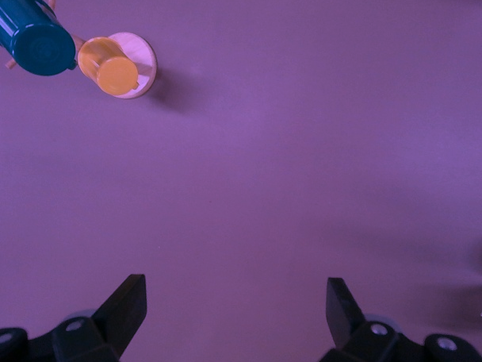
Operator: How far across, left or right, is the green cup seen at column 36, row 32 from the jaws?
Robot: Left 0.235 meters
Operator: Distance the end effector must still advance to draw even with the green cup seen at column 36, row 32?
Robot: 0.193 meters
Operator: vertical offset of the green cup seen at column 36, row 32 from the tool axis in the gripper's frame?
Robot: Up 0.207 meters
